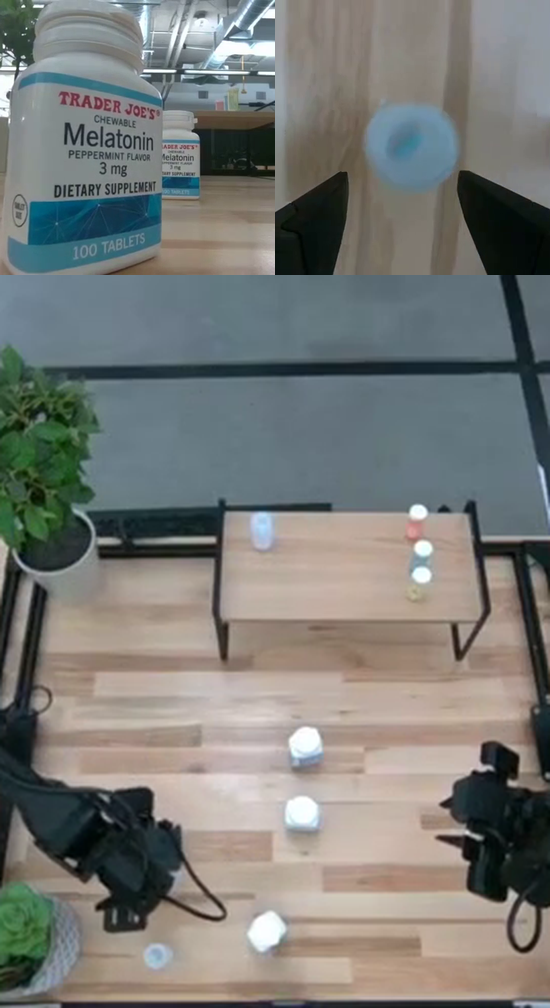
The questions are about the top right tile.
[INFO] the small pale bluish bottle at <410, 146> alignment move from the gripper axis: 0.007 m right; 0.002 m up
[INFO] the small pale bluish bottle at <410, 146> offset from fingertips along pointing direction: 0.040 m
